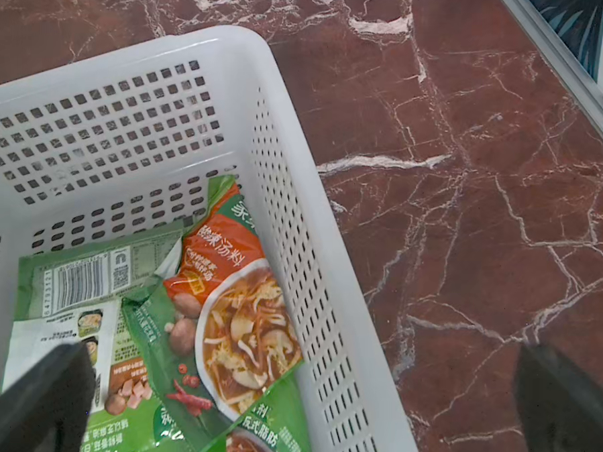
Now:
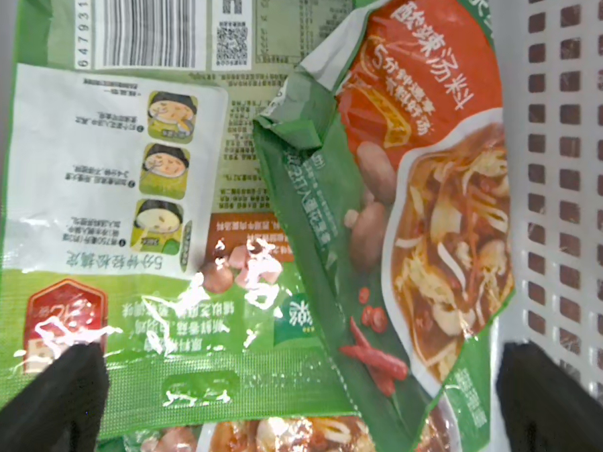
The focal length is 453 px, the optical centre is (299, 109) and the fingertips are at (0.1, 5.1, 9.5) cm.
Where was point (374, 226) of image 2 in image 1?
[186, 331]
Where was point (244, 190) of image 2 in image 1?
[128, 346]
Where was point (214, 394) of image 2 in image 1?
out of view
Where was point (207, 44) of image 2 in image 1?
[108, 281]
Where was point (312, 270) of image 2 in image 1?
[150, 363]
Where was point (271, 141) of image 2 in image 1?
[128, 305]
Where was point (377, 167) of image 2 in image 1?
[188, 303]
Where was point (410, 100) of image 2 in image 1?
[202, 267]
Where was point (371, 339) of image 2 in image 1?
[188, 390]
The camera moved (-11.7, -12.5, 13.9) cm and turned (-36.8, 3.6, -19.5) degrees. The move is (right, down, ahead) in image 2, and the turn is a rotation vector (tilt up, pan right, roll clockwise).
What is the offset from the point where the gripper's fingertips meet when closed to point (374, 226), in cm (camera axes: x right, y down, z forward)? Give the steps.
In image 1: (186, 331)
Lens distortion: small
Corrected for the turn = (186, 331) rotated by (36.8, -3.6, 19.5) degrees = (147, -23)
Disparity in y = -23 − 226 = -249 px
Pixels from centre = -23 − 109 = -132 px
Depth = (focal length × move down − pixels from centre × move ahead) / disparity = (453 × (-12.5) − (-132) × 13.9) / (-249) = (-5662.5 − (-1834.8)) / (-249) = -3827.7 / (-249) = 15.4 cm
Right of the camera ≈ 2.5 cm
Down from the camera ≈ 3.7 cm
From the fingertips = (right, down, depth) − fingertips = (2.5, 3.7, 15.4) − (0.1, 5.1, 9.5) = (2.4, -1.4, 5.9) cm
Between the fingers? no
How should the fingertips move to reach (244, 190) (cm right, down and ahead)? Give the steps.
In image 1: (128, 346)
Lens distortion: small, but non-square pixels can throw off triangulation
Depth ≈ 15.7 cm
Right of the camera ≈ -1.9 cm
Down from the camera ≈ 2.6 cm
From the fingertips = (right, down, depth) − fingertips = (-1.9, 2.6, 15.7) − (0.1, 5.1, 9.5) = (-2.0, -2.5, 6.2) cm
Between the fingers? no
